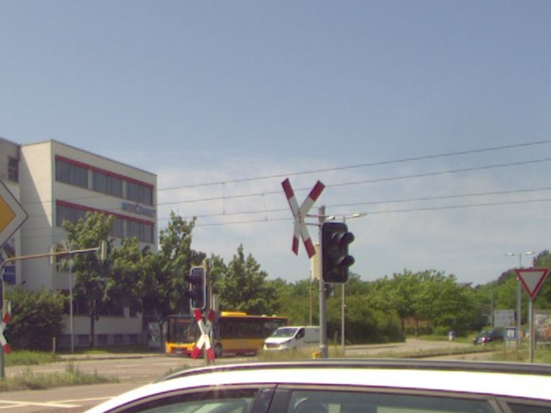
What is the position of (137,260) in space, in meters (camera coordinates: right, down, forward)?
(-9.80, 3.55, 59.03)

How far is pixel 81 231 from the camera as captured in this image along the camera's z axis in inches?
2337

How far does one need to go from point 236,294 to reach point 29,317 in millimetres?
25043

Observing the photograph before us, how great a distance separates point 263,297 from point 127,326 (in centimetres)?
1238

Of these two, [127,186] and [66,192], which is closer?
[66,192]

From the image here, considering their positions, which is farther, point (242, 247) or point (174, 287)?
point (242, 247)

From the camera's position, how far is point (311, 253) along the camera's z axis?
1439 centimetres

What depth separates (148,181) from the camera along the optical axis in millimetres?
74247

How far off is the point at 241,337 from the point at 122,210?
17.3 m

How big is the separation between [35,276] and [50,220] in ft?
13.5

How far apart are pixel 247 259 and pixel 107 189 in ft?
47.0

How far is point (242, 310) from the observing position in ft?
237

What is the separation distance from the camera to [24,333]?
52.1 meters

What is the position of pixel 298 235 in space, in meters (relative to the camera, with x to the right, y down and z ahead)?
(0.35, 0.46, 14.21)

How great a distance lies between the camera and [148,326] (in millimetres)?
60290

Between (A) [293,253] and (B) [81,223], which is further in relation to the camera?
(B) [81,223]

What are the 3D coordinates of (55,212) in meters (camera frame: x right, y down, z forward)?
(-16.02, 0.21, 60.12)

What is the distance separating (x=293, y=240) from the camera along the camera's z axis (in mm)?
13598

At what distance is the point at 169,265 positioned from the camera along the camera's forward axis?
64.9 meters

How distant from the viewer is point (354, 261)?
1423 cm

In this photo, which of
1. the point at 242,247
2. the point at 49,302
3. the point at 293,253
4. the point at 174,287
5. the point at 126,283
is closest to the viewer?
the point at 293,253

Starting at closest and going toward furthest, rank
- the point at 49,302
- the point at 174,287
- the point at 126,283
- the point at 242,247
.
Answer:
the point at 49,302 < the point at 126,283 < the point at 174,287 < the point at 242,247

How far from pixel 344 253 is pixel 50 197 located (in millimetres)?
48599
